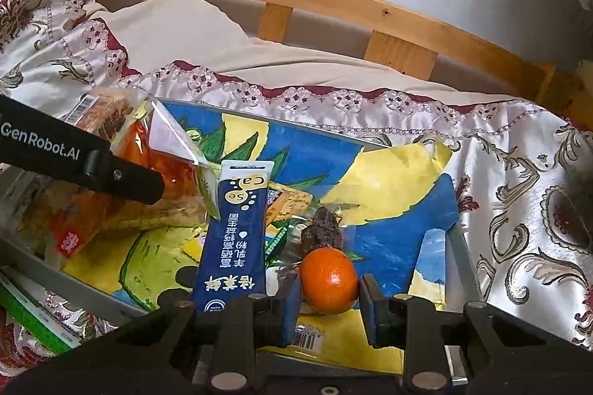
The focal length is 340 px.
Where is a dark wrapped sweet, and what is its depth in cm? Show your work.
Position in the image: (323, 228)
Edge pixels: (301, 233), (341, 230)
Size in the image = √((341 - 301)² + (233 - 230)²) = 40 px
Real size ≈ 2.8 cm
Depth = focal length · real size / size in the image = 340 · 2.8 / 40 = 23.8 cm
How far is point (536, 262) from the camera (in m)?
0.246
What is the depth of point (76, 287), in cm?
13.9
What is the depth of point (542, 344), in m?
0.065
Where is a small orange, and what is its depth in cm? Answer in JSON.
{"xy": [328, 280], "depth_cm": 14.0}
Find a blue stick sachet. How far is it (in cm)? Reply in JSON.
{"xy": [234, 237], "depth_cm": 20.5}
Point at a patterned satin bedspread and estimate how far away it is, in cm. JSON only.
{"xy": [554, 232], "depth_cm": 26.1}
